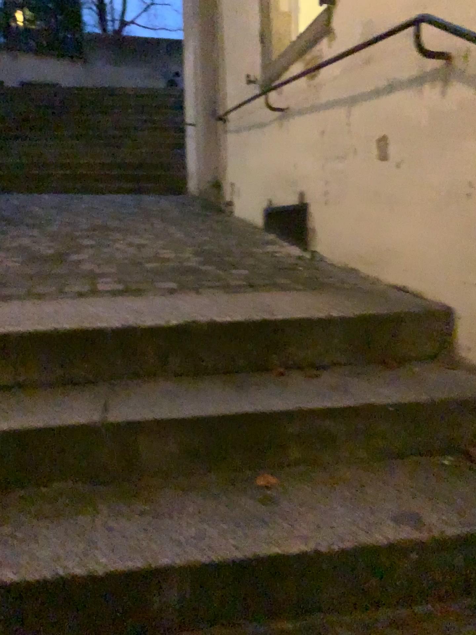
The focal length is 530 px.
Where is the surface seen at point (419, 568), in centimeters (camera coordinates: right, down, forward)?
(36, 51, 106)

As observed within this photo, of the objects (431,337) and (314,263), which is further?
(314,263)

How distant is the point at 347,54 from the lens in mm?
2189

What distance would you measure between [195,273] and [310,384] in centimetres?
87

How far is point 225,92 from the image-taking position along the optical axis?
4.30 metres

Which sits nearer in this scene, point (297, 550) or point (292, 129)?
point (297, 550)

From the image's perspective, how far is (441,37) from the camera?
5.09 feet

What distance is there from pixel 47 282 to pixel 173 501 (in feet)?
3.63

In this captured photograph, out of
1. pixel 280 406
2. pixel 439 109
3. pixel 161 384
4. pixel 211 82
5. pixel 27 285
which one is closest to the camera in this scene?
pixel 280 406

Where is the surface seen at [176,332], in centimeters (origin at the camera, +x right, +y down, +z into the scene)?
(-18, 6, 153)

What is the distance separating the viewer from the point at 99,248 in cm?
268

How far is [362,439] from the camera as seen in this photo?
1367 millimetres

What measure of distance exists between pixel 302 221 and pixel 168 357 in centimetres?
151

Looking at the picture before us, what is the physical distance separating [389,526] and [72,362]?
91cm

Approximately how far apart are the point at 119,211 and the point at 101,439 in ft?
10.5

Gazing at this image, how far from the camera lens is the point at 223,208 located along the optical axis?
4.35 m

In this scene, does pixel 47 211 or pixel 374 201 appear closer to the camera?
pixel 374 201

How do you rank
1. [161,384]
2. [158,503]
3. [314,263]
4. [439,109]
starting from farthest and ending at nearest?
[314,263]
[439,109]
[161,384]
[158,503]

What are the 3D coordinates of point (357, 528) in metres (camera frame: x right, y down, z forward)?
(0.24, 0.44, 1.08)

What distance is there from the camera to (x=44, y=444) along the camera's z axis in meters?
1.23

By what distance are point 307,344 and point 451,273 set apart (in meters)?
0.48

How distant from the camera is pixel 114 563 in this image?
3.23ft

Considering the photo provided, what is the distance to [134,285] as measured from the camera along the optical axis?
6.27 feet
